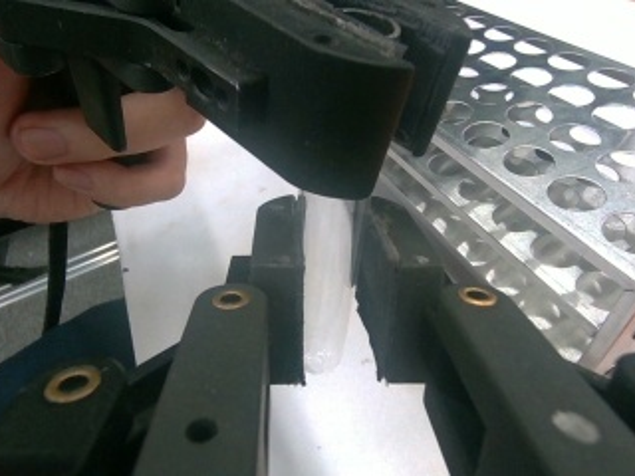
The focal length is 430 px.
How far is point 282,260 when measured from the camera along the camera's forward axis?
77 mm

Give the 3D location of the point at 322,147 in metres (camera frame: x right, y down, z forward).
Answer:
(0.001, -0.013, 0.063)

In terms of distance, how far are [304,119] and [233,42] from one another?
0.018 m

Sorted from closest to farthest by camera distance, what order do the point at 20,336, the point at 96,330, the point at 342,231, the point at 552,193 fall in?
the point at 342,231
the point at 552,193
the point at 96,330
the point at 20,336

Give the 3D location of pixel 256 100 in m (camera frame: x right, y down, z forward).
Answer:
(-0.009, -0.022, 0.067)

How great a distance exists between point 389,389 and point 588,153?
0.411 feet

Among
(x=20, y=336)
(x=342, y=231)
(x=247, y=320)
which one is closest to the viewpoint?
(x=247, y=320)

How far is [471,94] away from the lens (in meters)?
0.209

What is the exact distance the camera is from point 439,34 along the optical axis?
0.065m

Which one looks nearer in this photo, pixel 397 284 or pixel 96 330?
pixel 397 284

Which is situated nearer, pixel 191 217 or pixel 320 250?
pixel 320 250

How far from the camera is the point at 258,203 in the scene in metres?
0.291

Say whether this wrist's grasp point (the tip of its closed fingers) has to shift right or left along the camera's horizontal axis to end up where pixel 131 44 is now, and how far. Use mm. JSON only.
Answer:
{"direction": "left", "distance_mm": 36}

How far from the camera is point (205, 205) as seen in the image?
0.298 m

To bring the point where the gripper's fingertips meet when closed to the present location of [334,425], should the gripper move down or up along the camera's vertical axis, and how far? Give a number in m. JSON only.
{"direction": "down", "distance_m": 0.074}

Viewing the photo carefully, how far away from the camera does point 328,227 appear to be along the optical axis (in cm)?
8.7

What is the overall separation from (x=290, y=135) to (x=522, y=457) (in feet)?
0.169

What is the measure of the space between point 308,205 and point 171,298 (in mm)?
185

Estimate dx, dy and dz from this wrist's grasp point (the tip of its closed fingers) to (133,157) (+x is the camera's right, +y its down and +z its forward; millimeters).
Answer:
(-69, -35, 39)

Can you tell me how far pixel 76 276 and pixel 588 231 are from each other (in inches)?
51.87

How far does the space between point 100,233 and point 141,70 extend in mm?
1398

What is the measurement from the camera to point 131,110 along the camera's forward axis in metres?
0.130

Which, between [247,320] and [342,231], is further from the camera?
[342,231]

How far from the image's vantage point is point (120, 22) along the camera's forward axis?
71mm

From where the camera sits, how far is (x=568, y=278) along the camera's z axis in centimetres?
15.8

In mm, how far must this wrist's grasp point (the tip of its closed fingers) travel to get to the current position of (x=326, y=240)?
25

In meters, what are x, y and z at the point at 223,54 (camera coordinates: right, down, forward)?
(-0.015, -0.030, 0.069)
